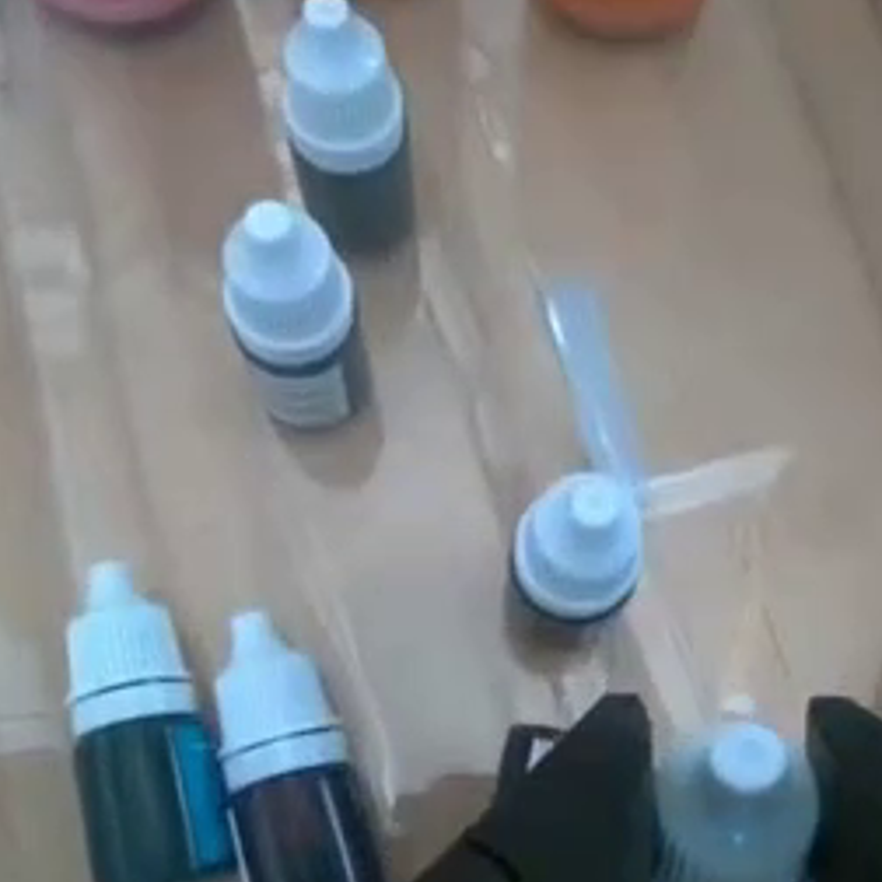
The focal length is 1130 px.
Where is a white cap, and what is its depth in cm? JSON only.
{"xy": [341, 92], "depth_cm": 14.5}
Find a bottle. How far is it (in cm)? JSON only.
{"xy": [285, 754], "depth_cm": 15.0}
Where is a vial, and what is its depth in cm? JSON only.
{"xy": [162, 845], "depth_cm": 14.5}
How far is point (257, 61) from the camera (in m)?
0.19
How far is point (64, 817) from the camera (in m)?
0.16
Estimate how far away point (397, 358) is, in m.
0.18
